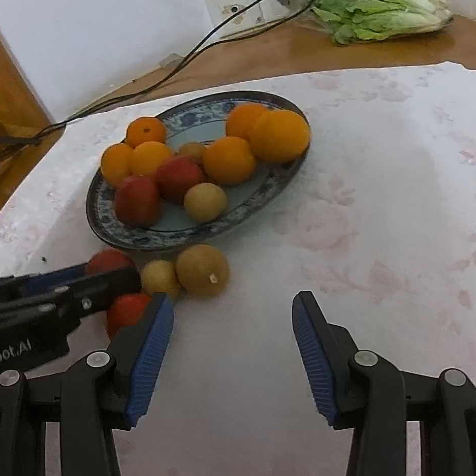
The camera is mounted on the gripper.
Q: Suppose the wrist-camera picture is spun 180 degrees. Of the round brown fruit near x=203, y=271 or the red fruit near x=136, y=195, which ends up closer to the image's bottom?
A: The red fruit
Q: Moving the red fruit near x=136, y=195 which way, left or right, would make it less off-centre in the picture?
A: Right
